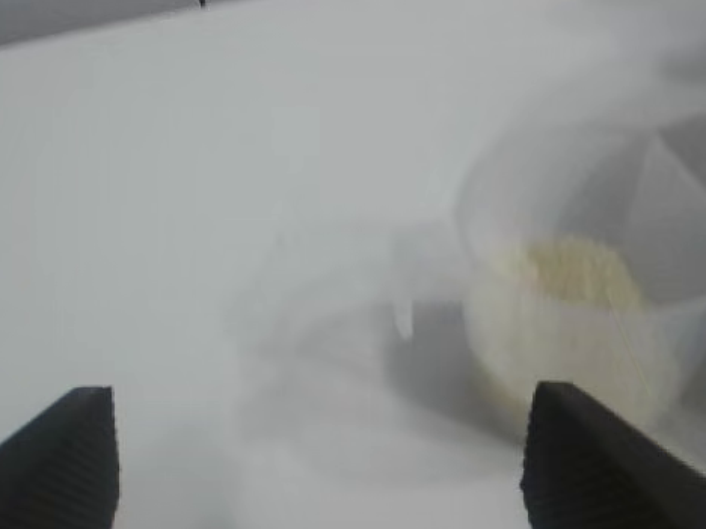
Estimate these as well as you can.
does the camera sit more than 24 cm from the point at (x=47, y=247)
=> yes
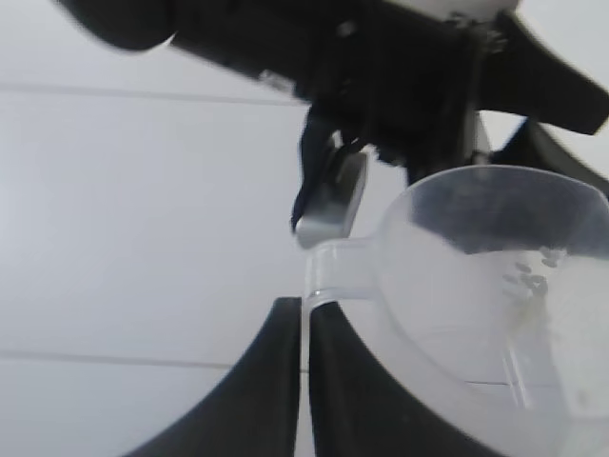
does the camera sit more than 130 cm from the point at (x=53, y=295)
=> no
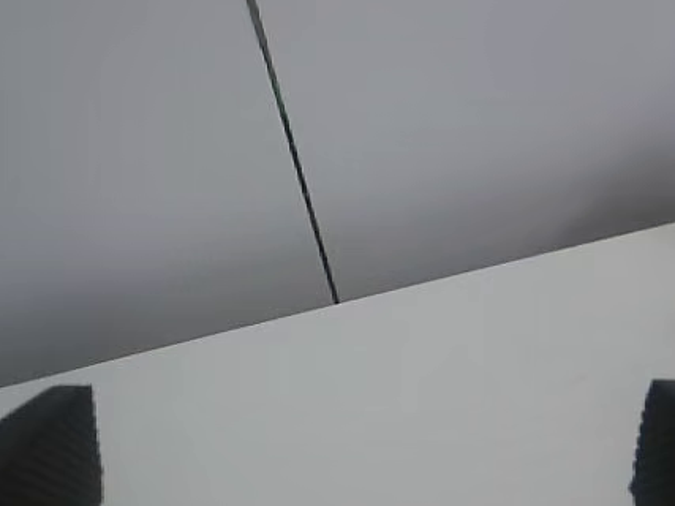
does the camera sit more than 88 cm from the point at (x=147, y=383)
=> no
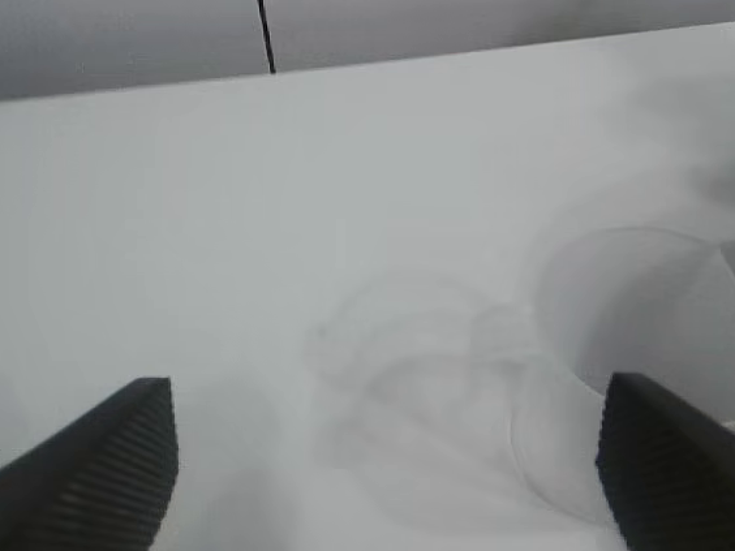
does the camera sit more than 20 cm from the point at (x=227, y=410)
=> yes
